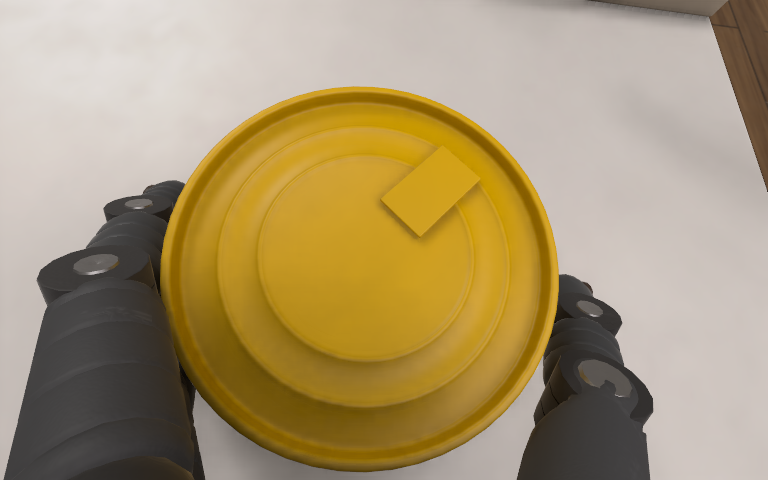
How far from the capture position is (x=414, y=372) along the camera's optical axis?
0.243 feet

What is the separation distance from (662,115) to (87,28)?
1.178 feet

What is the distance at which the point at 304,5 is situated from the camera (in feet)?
0.73

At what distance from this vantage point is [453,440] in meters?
0.07

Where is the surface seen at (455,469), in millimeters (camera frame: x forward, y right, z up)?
(144, 30, -98)

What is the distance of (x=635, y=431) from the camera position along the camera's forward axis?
7.3cm

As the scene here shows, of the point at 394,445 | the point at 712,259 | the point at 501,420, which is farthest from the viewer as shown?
the point at 712,259

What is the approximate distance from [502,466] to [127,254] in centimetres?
16.0

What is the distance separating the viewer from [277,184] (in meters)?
0.09

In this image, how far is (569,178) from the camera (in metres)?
0.20

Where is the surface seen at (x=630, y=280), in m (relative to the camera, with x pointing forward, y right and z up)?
(0.179, 0.130, -0.021)

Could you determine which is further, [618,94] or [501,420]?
[618,94]

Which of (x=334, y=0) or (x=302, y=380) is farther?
(x=334, y=0)

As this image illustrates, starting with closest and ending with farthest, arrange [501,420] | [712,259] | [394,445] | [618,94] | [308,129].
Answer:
[394,445], [308,129], [501,420], [712,259], [618,94]

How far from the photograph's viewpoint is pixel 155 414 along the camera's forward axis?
0.145 ft

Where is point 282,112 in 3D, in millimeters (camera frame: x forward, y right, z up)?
(90, -27, 34)

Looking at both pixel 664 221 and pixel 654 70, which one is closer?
pixel 664 221

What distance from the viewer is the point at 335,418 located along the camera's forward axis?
70mm

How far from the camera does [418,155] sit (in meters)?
0.09

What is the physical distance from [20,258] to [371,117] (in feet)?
0.59

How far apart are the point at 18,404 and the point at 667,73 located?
39.8cm
